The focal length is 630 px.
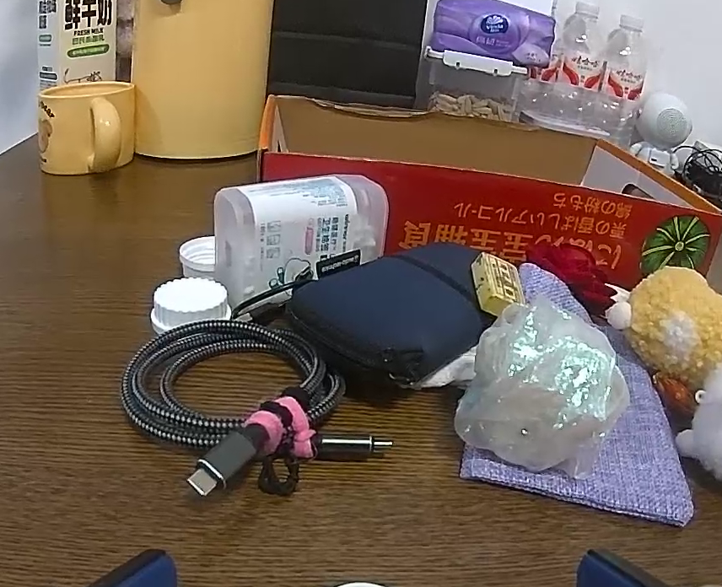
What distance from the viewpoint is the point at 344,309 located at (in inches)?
10.50

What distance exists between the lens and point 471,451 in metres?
0.239

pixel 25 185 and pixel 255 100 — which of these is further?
pixel 255 100

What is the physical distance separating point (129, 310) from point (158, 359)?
0.233 ft

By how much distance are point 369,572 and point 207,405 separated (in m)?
0.105

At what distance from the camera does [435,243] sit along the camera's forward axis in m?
0.357

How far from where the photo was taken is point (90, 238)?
41.2cm

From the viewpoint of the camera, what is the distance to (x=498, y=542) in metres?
0.205

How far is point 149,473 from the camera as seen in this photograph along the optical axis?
218 millimetres

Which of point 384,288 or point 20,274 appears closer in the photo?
point 384,288

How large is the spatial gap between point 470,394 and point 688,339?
0.134m

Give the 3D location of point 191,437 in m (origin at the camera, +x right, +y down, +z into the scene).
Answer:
(-0.063, 0.052, 0.222)

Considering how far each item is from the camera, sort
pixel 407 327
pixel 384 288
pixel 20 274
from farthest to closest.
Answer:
pixel 20 274 → pixel 384 288 → pixel 407 327

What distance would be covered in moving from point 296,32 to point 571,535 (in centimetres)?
64.1

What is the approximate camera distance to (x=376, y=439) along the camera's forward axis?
23.3 centimetres

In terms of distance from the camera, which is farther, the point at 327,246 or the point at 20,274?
the point at 20,274

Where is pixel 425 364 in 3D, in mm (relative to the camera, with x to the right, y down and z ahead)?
(27, 29, 259)

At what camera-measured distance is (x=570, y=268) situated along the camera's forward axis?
0.345 m

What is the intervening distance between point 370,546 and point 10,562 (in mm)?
123

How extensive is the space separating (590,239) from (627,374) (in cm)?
13.0

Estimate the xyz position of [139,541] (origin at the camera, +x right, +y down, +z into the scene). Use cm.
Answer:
(-7.4, 8.0, 18.8)

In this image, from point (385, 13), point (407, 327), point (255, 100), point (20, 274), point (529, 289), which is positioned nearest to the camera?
point (407, 327)

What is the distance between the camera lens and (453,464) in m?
0.240
